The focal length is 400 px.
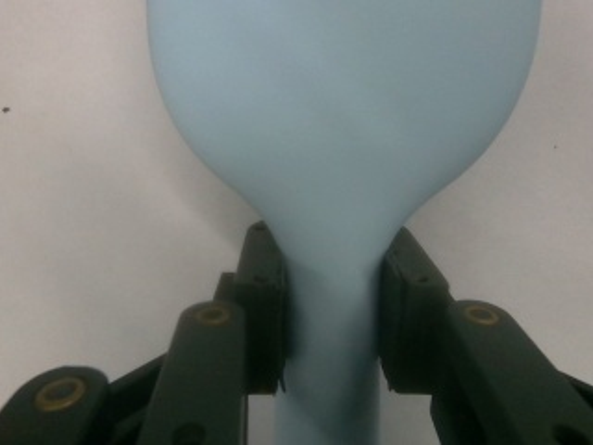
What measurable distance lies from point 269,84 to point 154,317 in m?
0.095

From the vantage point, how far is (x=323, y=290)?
0.269ft

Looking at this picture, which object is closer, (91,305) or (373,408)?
(373,408)

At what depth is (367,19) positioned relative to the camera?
6.8cm

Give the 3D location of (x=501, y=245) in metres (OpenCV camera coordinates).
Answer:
(0.067, 0.008, 0.132)

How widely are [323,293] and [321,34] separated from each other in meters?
0.048

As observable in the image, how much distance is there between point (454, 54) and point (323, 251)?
0.043m

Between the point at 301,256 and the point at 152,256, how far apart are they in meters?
0.071

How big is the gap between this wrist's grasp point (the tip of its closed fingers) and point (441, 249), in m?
0.046

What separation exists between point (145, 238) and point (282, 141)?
0.079m

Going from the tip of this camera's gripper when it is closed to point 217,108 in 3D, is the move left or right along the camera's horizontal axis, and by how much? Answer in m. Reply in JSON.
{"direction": "left", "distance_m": 0.021}

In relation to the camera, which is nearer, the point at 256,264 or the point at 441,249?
the point at 256,264

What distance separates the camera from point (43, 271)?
13.4 cm

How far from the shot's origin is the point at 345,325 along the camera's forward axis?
82 mm

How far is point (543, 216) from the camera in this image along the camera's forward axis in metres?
0.132

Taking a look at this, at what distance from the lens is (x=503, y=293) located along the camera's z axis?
0.132 meters

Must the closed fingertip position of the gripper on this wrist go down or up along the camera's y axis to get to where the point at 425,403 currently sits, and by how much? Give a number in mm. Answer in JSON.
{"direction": "down", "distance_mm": 51}

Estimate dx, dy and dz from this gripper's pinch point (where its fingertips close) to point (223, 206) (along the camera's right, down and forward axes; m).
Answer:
(-0.031, -0.012, 0.023)

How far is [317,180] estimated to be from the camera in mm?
77

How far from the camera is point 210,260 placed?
13.3cm

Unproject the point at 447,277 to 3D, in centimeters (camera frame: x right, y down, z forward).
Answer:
(4.9, 1.8, 13.2)

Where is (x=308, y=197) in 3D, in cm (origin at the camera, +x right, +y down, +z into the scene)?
(0.2, -0.5, 7.8)

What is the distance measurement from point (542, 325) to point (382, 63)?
108 millimetres

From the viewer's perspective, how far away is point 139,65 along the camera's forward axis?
0.449ft

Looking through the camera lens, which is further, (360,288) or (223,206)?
(223,206)
